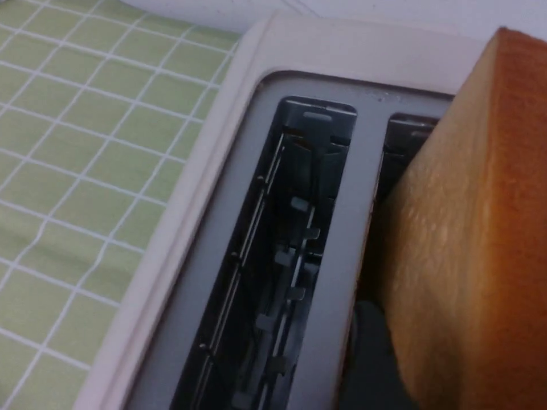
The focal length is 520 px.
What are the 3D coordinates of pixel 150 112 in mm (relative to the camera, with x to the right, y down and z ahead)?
(-101, -76, 425)

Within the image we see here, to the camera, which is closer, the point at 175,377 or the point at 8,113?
the point at 175,377

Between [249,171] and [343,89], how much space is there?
0.054m

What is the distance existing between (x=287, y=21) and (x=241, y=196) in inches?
3.70

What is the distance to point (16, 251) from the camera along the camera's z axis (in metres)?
0.359

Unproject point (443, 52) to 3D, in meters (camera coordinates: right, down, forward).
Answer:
(0.070, -0.063, 0.215)

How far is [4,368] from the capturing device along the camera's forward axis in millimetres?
314

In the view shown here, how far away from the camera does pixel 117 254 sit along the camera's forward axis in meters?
0.352

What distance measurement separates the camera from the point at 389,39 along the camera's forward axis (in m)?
0.222

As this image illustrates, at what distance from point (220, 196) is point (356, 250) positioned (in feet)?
0.167

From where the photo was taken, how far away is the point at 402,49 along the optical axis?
0.218 meters

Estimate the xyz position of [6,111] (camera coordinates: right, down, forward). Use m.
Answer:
(-0.222, -0.077, 0.435)

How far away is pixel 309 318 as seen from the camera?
0.158 m

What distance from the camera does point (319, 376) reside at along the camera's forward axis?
14.8 centimetres

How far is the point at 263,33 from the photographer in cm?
22.6

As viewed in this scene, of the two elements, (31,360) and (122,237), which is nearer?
(31,360)

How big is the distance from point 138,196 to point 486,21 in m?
0.280

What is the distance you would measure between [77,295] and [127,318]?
0.666 ft

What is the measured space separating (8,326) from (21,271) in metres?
0.039

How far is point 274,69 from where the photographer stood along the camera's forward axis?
8.40 inches

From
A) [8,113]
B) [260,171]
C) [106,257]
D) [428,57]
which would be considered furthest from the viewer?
[8,113]

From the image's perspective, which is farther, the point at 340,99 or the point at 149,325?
the point at 340,99

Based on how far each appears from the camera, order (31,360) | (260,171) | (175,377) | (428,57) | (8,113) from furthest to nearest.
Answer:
(8,113) > (31,360) > (428,57) > (260,171) > (175,377)
